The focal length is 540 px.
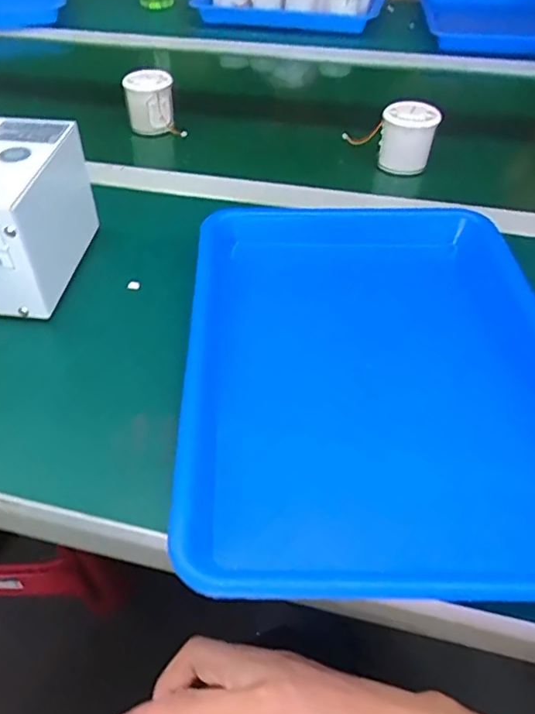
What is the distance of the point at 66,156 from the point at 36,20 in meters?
0.766

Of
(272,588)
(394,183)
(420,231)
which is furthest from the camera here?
(394,183)

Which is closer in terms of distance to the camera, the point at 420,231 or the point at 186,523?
the point at 186,523

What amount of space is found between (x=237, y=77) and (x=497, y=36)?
0.472 m

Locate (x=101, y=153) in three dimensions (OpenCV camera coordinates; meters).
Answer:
(-0.332, -0.405, 1.047)

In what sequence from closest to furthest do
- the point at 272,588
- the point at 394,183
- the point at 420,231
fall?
the point at 272,588 → the point at 420,231 → the point at 394,183

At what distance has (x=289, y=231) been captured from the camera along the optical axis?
48.3cm

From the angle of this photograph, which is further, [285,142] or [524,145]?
[524,145]

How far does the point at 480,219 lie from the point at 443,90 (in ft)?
1.315

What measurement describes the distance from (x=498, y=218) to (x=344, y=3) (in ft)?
1.882

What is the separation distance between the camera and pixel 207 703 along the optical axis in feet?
0.934

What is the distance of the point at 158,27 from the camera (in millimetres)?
1018

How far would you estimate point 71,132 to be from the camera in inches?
16.33

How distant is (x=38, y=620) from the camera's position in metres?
1.001

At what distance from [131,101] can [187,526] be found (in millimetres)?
532

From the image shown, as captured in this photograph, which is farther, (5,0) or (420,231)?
(5,0)

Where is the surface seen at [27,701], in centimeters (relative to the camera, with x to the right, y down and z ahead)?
(-44.0, 63.0, 97.3)

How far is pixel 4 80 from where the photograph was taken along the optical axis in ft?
3.230

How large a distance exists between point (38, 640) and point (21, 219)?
0.935 metres

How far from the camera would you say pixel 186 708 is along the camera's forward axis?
0.285 metres

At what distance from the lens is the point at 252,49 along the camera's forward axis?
2.703 feet

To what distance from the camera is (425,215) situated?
1.583ft

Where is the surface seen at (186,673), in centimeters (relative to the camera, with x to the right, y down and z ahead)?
(-4.8, 18.5, 31.7)
